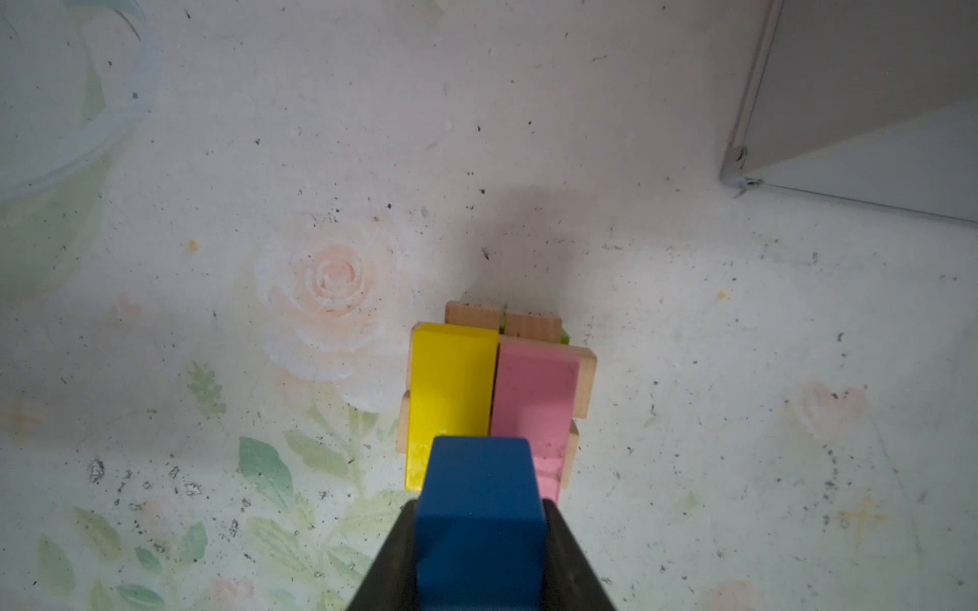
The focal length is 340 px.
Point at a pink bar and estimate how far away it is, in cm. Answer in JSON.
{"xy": [534, 403], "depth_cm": 12.2}
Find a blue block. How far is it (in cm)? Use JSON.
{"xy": [479, 476], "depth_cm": 9.0}
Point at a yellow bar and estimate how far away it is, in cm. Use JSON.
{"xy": [452, 391], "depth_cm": 12.3}
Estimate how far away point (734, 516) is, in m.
0.202
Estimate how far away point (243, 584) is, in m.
0.240
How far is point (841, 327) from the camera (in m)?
0.179
